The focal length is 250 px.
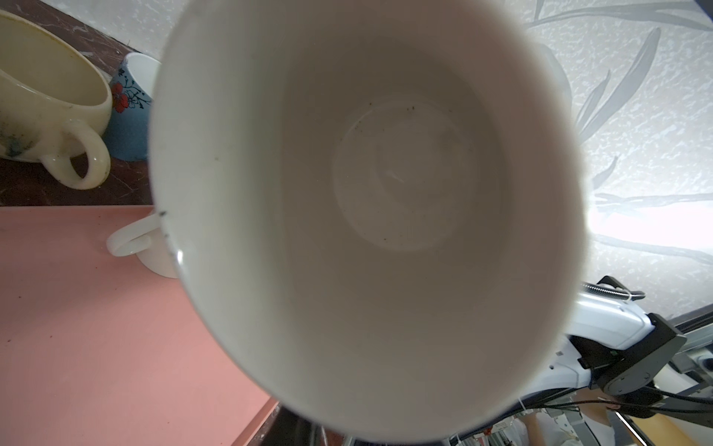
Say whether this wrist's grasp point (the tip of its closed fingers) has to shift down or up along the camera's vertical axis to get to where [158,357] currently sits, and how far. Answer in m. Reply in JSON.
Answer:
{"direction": "down", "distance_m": 0.070}

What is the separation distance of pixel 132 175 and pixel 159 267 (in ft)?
0.432

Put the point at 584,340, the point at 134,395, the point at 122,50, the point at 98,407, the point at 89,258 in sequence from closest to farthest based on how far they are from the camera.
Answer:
1. the point at 98,407
2. the point at 134,395
3. the point at 89,258
4. the point at 584,340
5. the point at 122,50

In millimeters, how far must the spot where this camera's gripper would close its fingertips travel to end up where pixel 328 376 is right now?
33

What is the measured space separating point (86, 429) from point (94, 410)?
0.011 metres

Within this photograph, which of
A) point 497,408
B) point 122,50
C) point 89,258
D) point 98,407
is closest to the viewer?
point 497,408

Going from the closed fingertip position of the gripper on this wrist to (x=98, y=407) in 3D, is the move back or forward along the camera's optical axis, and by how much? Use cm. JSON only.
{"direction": "forward", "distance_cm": 9.7}

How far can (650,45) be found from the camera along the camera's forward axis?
0.549 m

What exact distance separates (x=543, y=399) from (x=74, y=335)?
33.12 inches

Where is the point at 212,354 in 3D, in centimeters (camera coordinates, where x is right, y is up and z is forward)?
(-16.0, -13.8, 28.1)

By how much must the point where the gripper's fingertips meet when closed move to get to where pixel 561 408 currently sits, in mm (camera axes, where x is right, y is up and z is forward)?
(491, -362, 499)

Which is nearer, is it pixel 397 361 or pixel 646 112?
pixel 397 361

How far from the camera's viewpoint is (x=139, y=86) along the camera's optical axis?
0.261 metres

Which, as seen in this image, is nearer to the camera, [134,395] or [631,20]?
[134,395]

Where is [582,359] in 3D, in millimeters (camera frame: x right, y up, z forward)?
(313, -176, 344)

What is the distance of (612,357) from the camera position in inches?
12.73

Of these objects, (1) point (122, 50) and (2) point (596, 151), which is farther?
(2) point (596, 151)

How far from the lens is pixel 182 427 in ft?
0.741

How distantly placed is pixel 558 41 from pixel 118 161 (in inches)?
35.47

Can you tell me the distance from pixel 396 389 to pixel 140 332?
28.2 cm

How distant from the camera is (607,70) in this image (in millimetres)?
575

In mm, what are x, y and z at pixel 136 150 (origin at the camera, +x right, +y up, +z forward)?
(-267, 82, 306)

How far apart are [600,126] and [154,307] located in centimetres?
89.8

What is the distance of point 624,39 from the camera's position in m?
0.562

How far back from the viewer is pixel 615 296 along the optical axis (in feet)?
1.034

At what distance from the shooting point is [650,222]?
56.6cm

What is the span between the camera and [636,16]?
553mm
